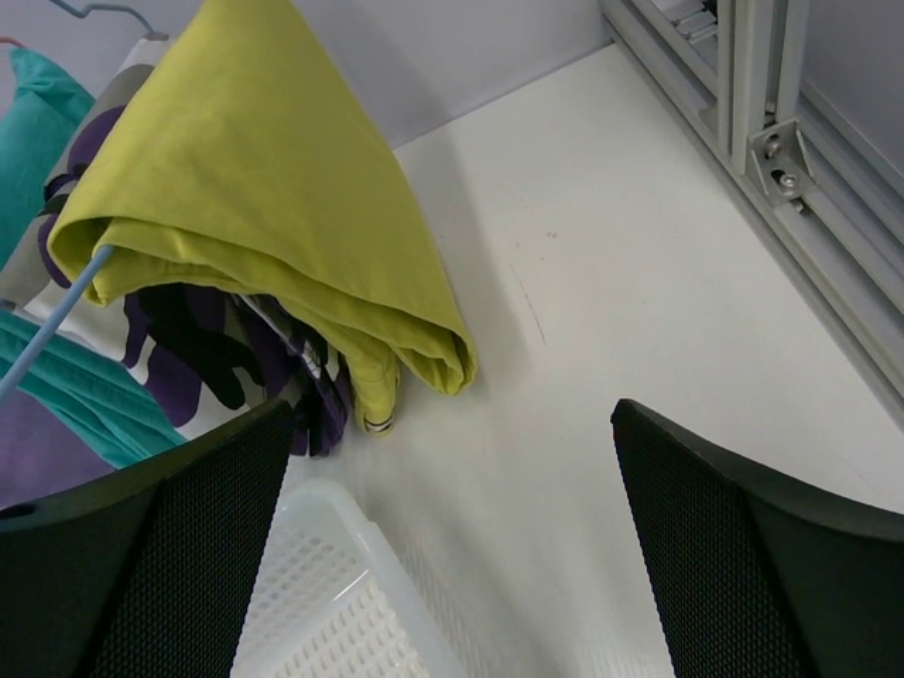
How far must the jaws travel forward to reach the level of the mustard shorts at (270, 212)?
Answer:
128 mm
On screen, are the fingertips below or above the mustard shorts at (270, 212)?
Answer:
Below
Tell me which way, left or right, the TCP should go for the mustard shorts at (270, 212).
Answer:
Left
